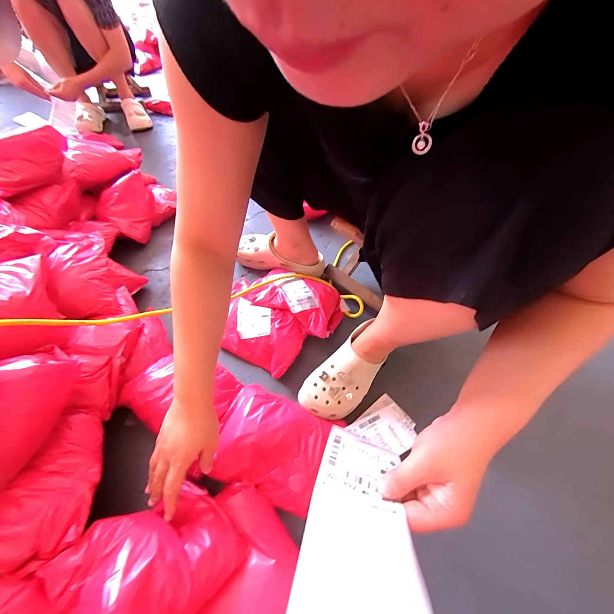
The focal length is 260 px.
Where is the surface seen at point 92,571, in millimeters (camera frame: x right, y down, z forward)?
(-245, 303, 301)

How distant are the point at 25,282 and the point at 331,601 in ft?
1.766

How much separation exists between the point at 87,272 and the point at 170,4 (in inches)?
19.86

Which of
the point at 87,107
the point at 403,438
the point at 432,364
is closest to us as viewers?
the point at 403,438

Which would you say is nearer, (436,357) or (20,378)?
(20,378)

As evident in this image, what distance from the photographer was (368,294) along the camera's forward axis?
26.50 inches

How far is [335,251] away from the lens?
825 mm

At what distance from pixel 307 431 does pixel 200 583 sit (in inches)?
8.73

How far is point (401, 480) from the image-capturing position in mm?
238

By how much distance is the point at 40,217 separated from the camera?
604 millimetres

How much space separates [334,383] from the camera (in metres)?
0.495

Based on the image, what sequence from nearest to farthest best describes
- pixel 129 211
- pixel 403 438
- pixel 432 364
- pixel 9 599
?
pixel 9 599, pixel 403 438, pixel 432 364, pixel 129 211

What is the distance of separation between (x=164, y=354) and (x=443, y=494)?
0.520 metres

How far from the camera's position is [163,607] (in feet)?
0.955

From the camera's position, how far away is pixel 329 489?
0.767ft

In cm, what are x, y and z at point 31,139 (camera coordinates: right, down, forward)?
(-61.2, -37.1, 58.4)

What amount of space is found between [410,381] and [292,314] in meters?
0.312

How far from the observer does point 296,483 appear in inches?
16.38

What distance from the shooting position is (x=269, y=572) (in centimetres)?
34.8

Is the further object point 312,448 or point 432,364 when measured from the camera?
point 432,364

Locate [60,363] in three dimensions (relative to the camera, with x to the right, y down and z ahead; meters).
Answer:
(-0.333, 0.076, 0.355)

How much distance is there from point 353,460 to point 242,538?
0.780 feet

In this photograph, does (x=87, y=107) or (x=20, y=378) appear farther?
(x=87, y=107)
